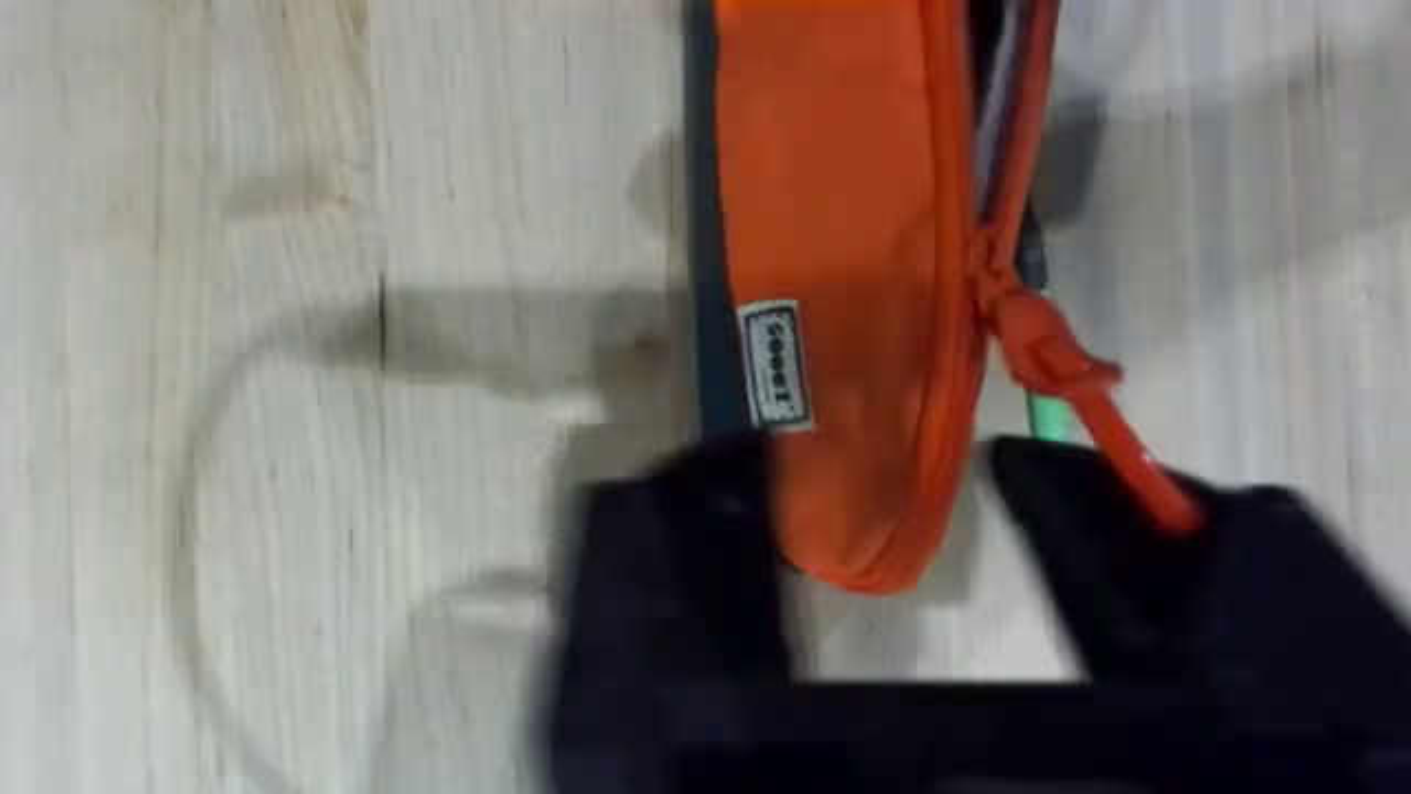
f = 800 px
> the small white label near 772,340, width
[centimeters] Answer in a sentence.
To grasp the small white label near 772,340, the gripper must open about 1.6 centimeters.
